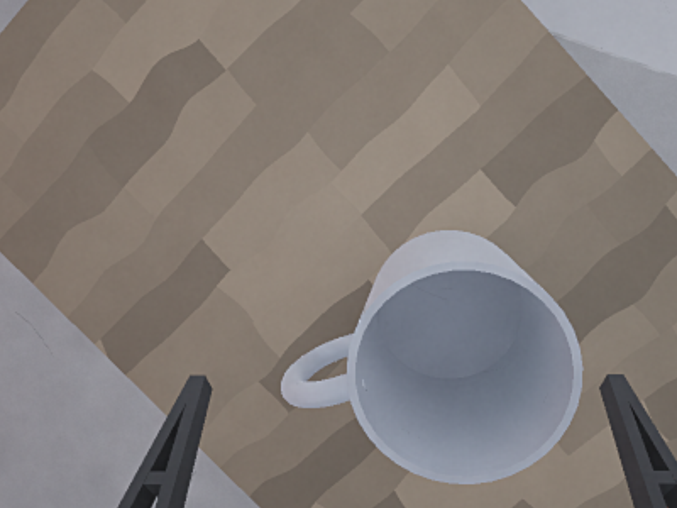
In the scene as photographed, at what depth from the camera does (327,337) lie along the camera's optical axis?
0.279 metres

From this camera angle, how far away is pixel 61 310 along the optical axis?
0.986 feet

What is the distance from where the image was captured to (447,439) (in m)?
0.207

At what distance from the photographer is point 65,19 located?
274 millimetres

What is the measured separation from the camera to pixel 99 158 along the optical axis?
283 millimetres

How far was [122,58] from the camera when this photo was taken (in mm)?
273

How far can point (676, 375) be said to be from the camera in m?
0.253

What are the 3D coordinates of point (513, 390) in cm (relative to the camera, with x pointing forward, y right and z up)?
(22.4, 7.9, -6.1)

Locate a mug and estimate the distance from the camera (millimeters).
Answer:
(452, 363), 266 millimeters

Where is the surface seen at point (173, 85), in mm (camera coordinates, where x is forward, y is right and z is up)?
(271, -82, 85)

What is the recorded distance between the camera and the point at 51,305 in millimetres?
303
